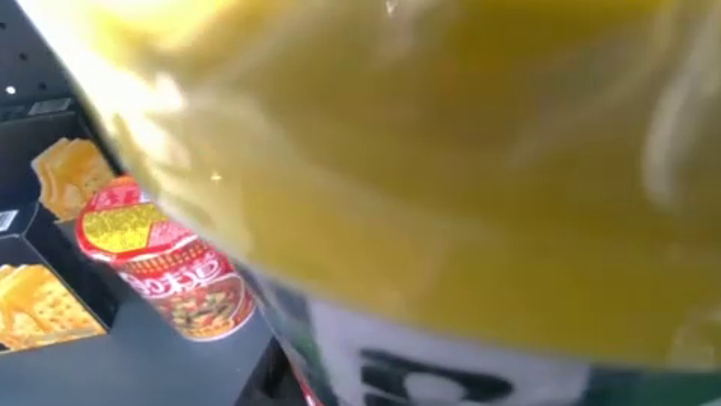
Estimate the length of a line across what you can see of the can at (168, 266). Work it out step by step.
Physical size: about 12.2 cm
Endpoints: (90, 200), (240, 327)
Apparent size = sqrt((240 - 90)^2 + (327 - 200)^2) = 197 px
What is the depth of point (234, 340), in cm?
35.6
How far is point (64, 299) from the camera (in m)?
0.329
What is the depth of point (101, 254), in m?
0.274
